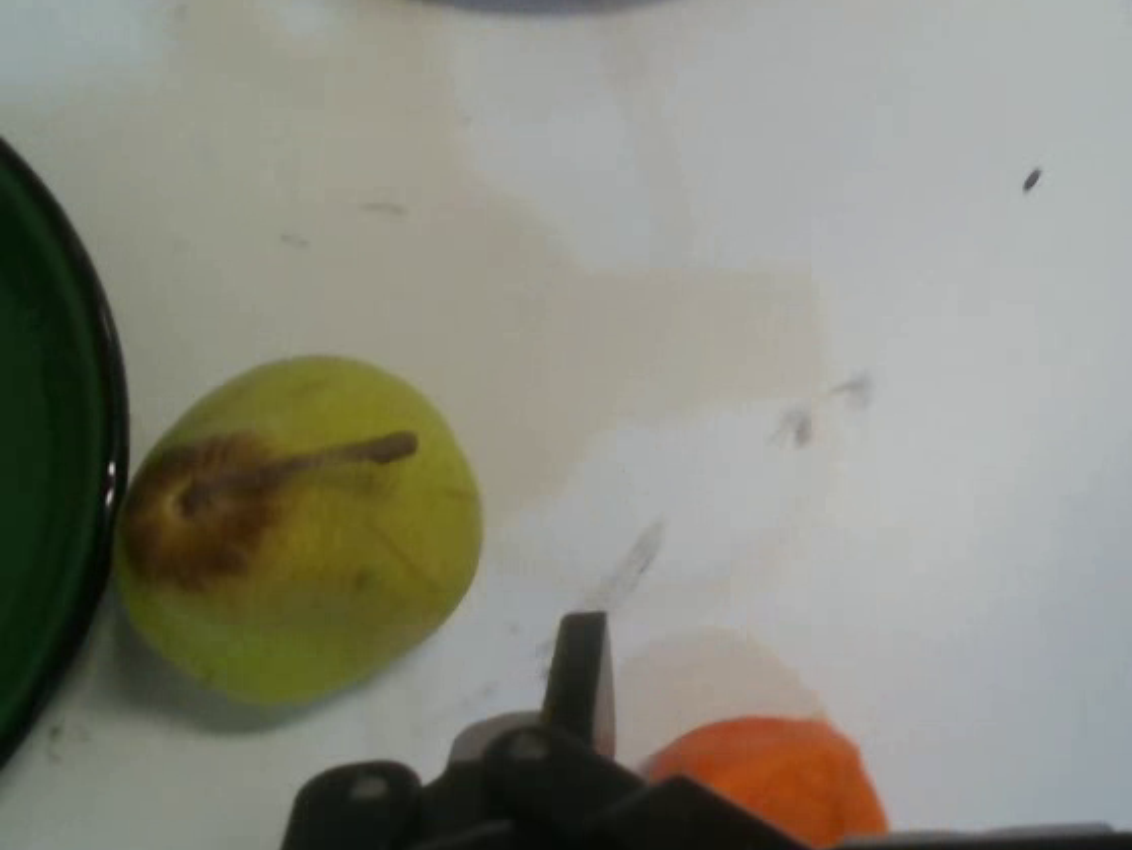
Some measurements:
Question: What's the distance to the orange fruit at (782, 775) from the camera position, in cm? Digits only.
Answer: 26.6

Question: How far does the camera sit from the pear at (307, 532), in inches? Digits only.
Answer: 9.3

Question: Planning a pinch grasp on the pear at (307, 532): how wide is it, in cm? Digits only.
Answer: 7.7

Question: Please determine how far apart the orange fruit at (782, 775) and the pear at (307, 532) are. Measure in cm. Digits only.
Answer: 11.3

